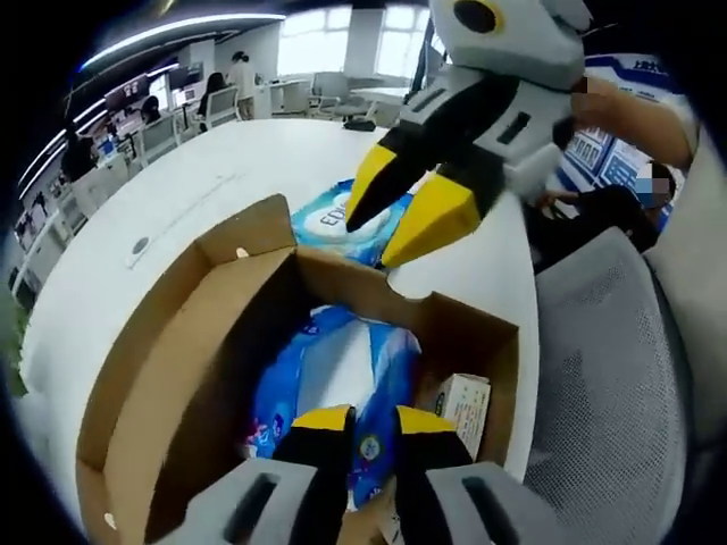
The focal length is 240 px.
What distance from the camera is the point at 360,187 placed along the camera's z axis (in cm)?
11.2

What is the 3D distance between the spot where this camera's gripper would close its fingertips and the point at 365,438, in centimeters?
3.0

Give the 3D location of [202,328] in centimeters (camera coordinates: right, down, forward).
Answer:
(-11.0, 2.0, 12.3)

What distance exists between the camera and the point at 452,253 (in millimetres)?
293

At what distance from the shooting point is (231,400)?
0.11m

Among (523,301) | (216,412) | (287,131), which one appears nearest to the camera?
(216,412)

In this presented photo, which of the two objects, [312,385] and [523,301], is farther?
[523,301]

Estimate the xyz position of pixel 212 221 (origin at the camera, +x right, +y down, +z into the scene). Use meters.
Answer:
(-0.244, -0.112, 0.288)

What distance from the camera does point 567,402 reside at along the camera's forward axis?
0.18 m

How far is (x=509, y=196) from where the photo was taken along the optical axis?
17.26 inches

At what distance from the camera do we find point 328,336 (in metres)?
0.15

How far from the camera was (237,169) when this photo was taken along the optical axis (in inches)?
15.43

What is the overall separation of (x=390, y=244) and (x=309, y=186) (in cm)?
32.0

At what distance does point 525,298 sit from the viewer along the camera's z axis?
265mm

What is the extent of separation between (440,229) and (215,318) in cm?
13.6

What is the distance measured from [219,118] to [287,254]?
3.00 metres

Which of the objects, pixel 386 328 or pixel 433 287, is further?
pixel 433 287

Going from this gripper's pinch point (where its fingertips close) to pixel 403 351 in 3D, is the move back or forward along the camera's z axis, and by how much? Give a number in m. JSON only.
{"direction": "forward", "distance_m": 0.025}

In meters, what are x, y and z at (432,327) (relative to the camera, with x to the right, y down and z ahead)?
(0.038, 0.020, 0.153)

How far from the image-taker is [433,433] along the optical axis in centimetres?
7.6

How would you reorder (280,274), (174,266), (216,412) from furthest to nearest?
(174,266) → (280,274) → (216,412)

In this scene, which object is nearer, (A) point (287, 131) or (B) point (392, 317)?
(B) point (392, 317)

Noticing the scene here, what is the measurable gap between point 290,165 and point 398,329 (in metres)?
0.42

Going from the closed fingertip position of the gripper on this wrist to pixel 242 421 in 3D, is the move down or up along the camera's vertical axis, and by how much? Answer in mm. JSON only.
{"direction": "down", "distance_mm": 30}

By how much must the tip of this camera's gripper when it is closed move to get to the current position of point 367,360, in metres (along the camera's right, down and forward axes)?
(-0.002, -0.011, 0.019)

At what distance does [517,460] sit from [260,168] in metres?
0.60
